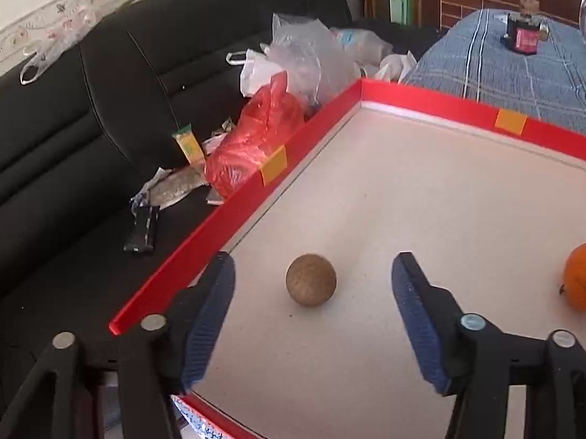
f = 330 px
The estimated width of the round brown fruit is 0.9in.
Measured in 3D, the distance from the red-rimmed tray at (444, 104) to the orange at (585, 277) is 7.0in.
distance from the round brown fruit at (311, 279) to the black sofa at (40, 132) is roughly 33.7in
